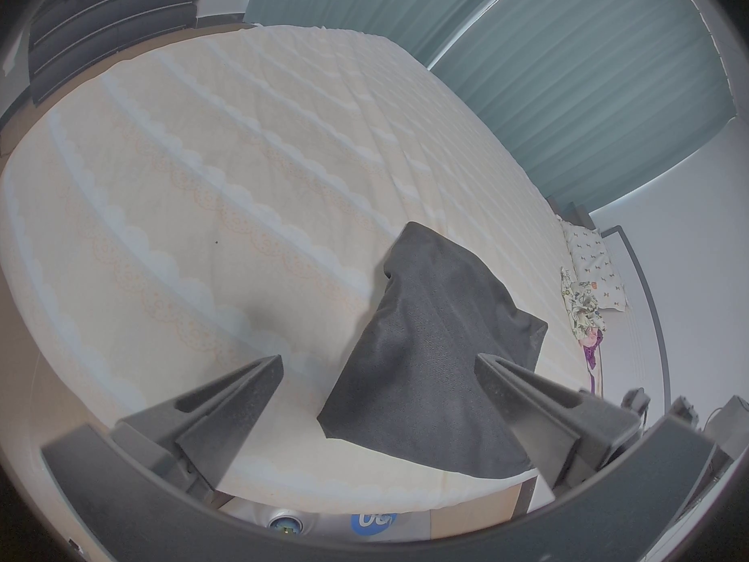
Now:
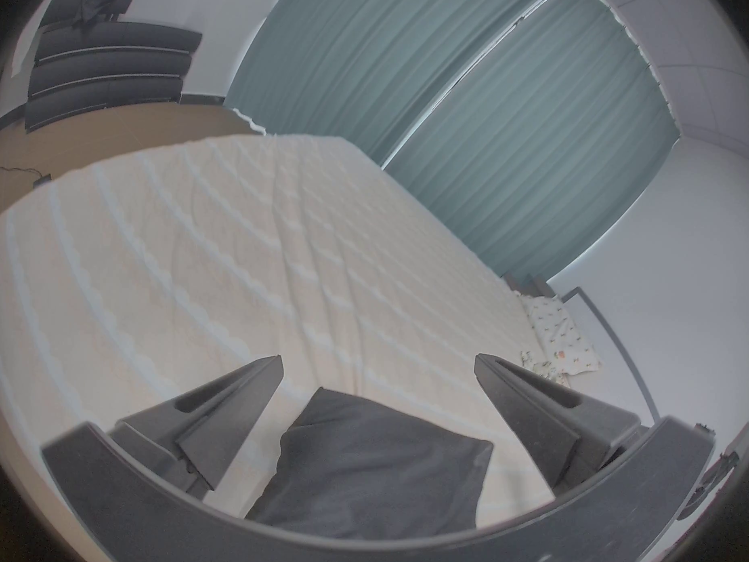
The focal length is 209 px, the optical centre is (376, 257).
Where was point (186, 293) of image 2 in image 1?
[278, 136]
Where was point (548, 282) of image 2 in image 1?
[590, 214]
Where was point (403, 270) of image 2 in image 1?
[464, 158]
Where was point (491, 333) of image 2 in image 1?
[537, 240]
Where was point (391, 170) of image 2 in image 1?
[437, 72]
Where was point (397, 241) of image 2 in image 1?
[455, 133]
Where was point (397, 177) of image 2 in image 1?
[444, 80]
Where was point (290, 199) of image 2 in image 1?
[355, 77]
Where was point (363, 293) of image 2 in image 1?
[435, 166]
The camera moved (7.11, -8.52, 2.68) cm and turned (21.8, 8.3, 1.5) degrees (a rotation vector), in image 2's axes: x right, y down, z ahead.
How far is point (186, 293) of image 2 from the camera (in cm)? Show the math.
Match in image 1: (278, 136)
Lens distortion: too large to triangulate
Depth ~ 17.5 cm
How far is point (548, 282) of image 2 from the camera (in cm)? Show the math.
Match in image 1: (590, 214)
Lens distortion: too large to triangulate
Depth ~ 162.3 cm
